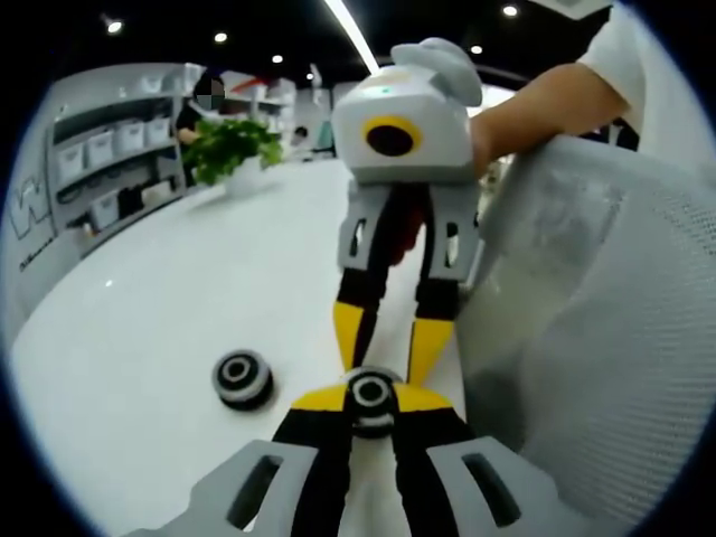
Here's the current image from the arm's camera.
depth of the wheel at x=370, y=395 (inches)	4.7
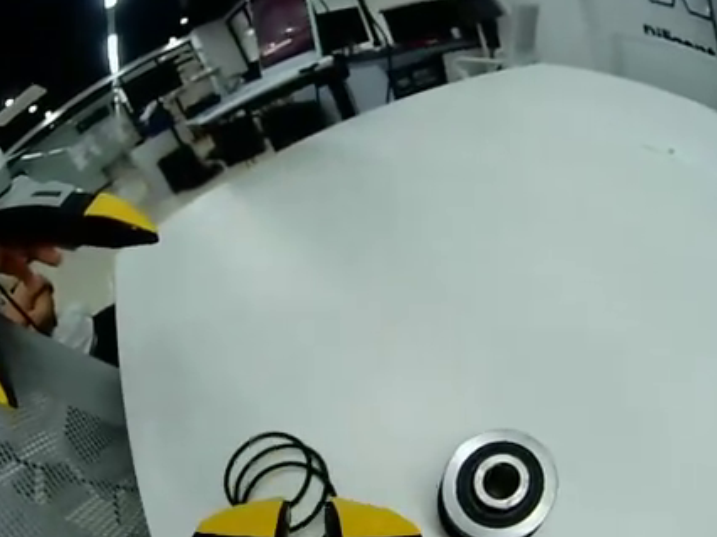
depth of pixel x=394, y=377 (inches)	6.5
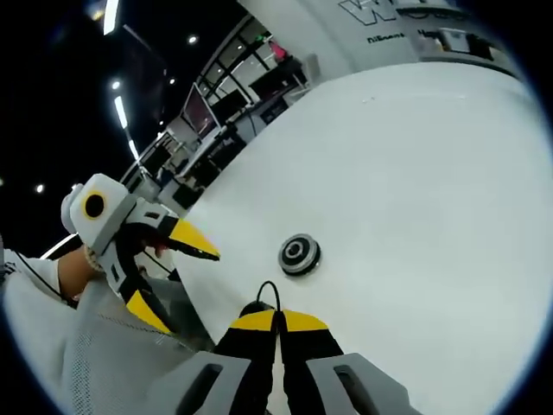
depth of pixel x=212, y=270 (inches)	10.8
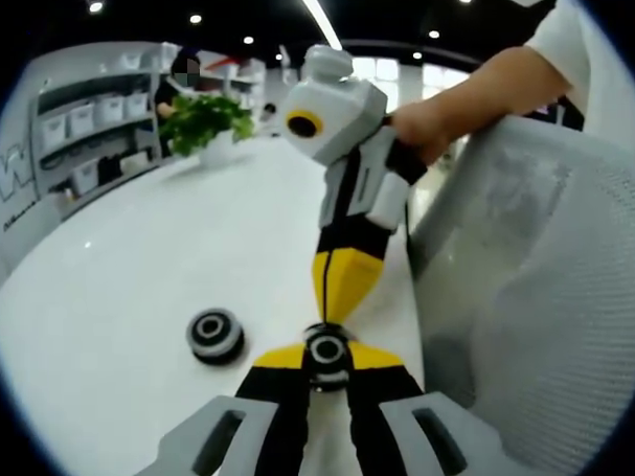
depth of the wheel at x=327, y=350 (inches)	4.7
